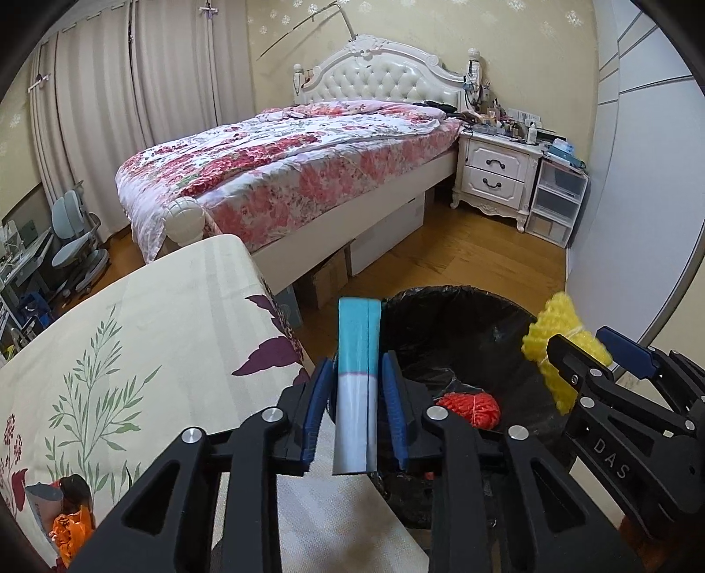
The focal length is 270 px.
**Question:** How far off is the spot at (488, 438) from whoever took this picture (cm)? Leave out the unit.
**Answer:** 6.6

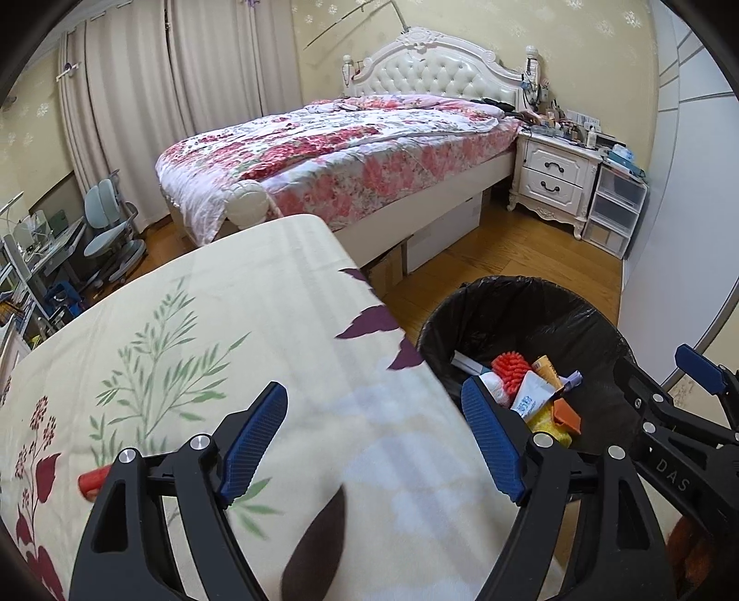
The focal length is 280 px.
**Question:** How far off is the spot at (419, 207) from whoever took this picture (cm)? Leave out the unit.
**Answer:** 98.9

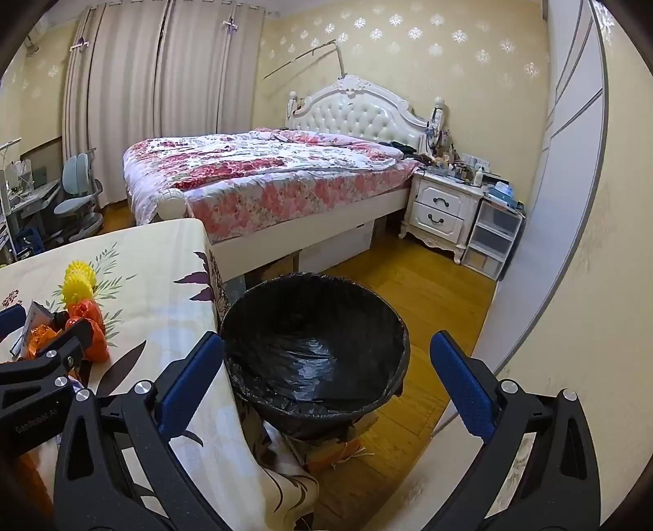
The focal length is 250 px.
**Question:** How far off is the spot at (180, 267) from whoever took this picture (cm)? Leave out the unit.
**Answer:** 32.5

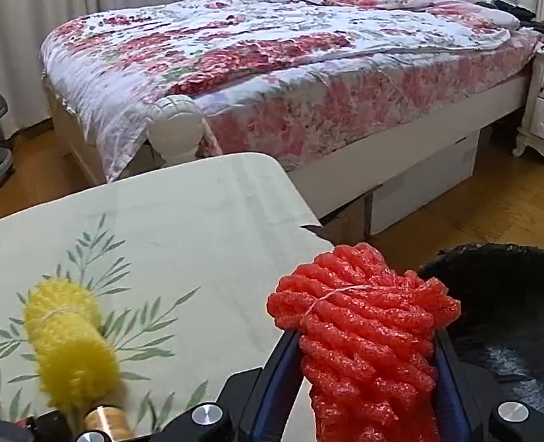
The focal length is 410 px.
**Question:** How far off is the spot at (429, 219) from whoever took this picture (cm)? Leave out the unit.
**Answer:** 135.3

